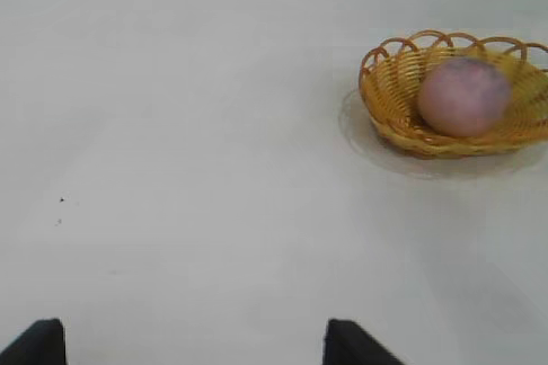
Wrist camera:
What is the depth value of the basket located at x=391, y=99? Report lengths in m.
Estimated at 0.426 m.

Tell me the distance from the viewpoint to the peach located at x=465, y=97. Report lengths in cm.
38.4 cm, roughly.

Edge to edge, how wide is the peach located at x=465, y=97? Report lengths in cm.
About 5.5 cm, judging by the image.

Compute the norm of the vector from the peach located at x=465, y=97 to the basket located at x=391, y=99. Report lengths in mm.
~55 mm

